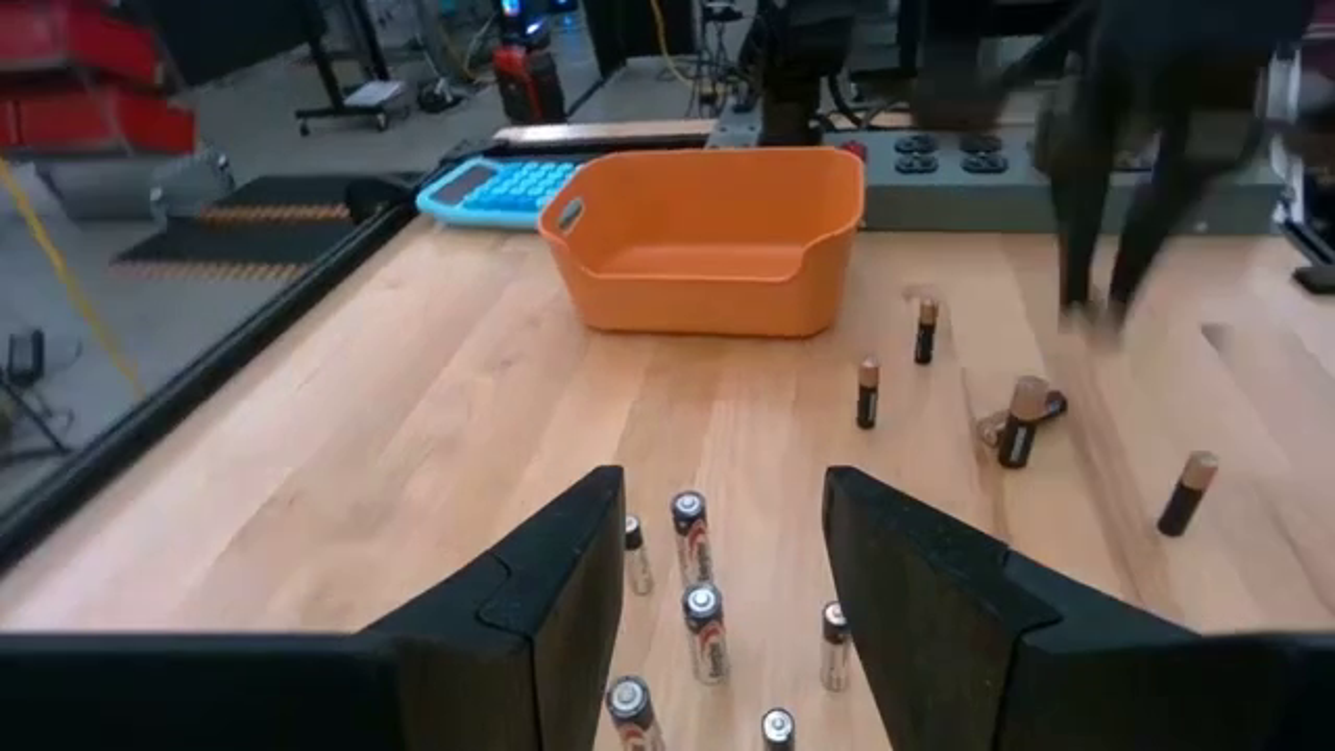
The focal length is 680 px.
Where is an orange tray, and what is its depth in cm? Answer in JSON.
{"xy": [697, 236], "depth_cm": 53.6}
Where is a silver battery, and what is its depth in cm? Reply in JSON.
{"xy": [831, 674], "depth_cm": 25.8}
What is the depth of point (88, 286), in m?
2.611
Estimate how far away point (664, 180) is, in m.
0.514
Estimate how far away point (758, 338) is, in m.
0.446
